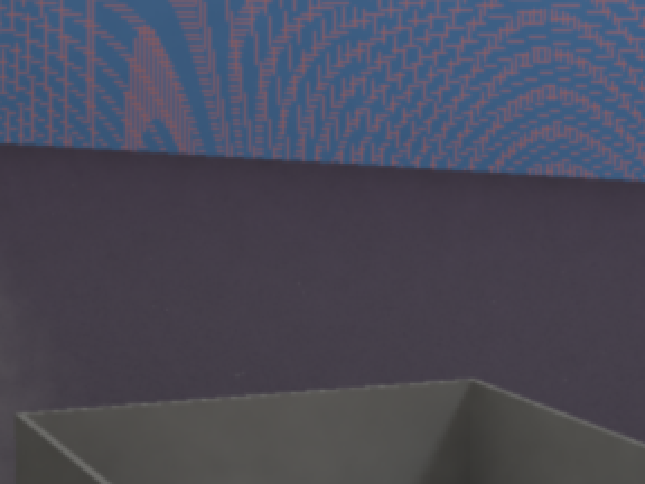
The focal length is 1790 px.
Comparing point x=97, y=359 with point x=81, y=258, the object at greater depth is point x=81, y=258.
The vector from point x=363, y=417 to point x=482, y=317 has a length of four feet.
For point x=334, y=440 versus point x=402, y=294, closer to the camera is point x=334, y=440.
